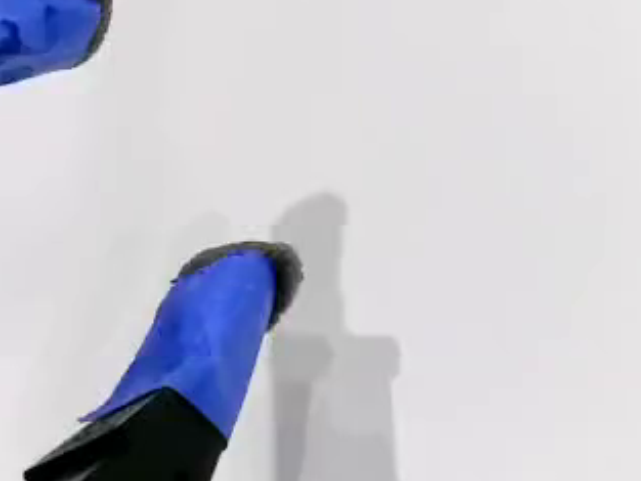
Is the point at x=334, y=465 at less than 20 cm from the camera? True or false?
True.
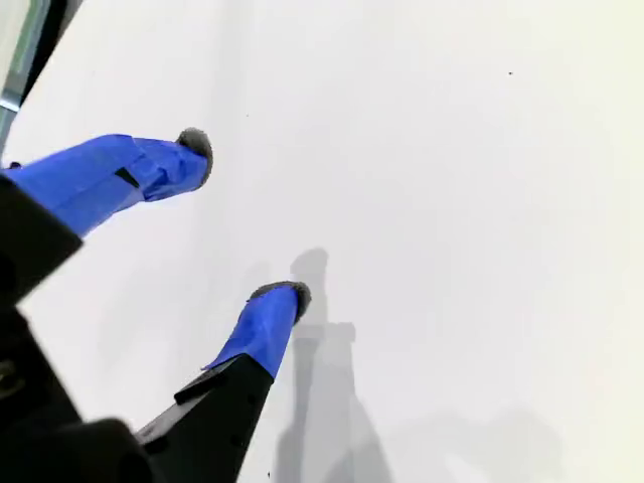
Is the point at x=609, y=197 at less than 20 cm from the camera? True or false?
True.
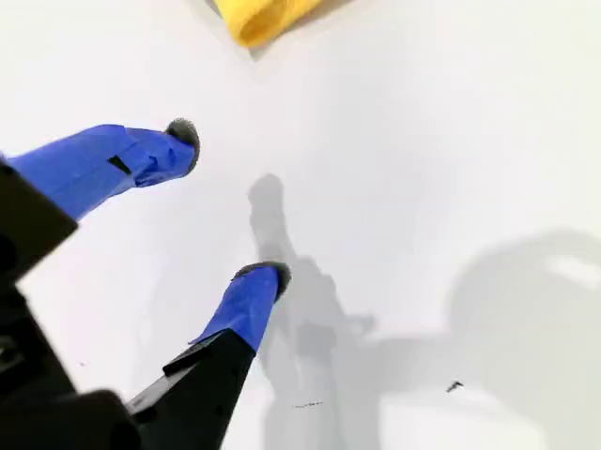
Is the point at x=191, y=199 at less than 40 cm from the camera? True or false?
True.
